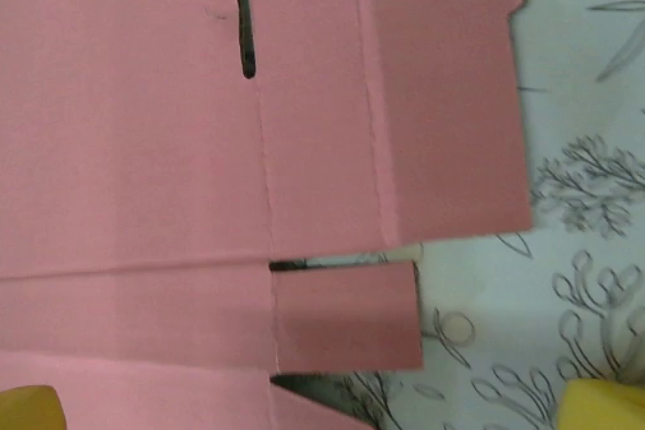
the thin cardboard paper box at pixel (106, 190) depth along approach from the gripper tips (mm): 80
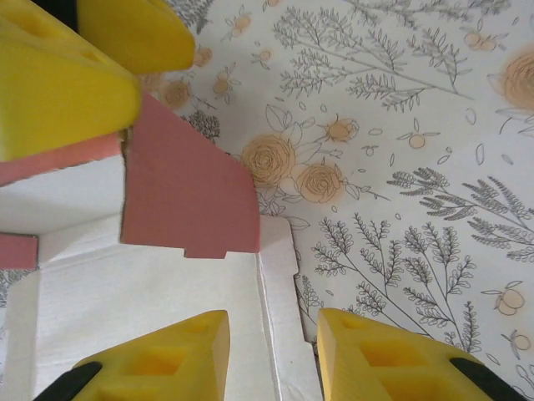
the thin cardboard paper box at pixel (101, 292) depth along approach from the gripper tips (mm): 121
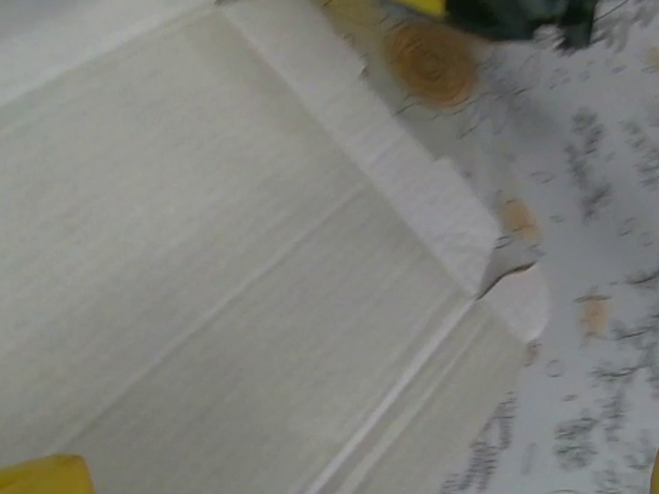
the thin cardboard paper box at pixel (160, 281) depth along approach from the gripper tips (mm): 65
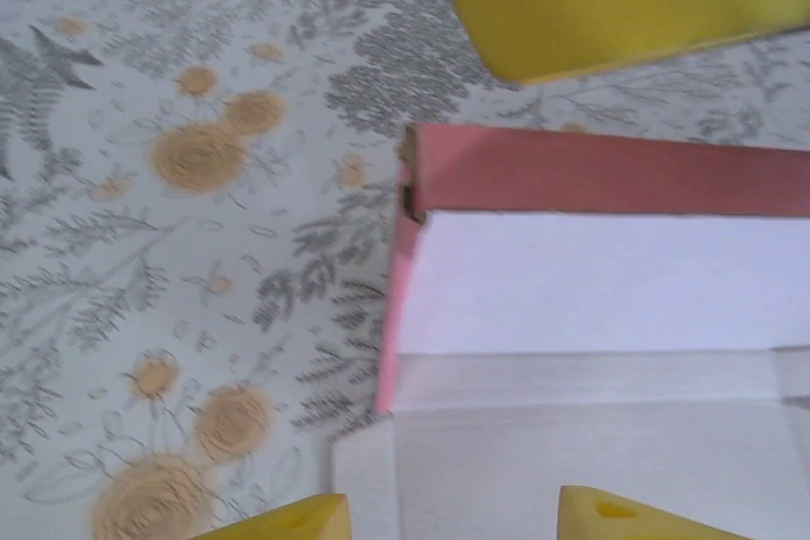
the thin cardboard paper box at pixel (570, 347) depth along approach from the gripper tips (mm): 144
